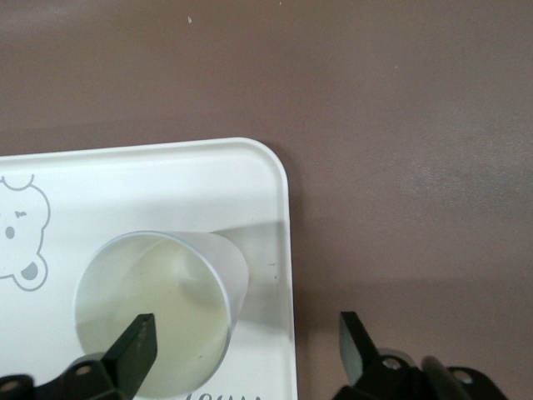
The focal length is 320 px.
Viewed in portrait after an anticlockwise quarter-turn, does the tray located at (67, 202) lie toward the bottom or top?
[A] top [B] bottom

[B] bottom

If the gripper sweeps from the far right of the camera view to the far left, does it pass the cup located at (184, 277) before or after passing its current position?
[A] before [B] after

[B] after

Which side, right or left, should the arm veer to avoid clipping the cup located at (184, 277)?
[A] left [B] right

[B] right

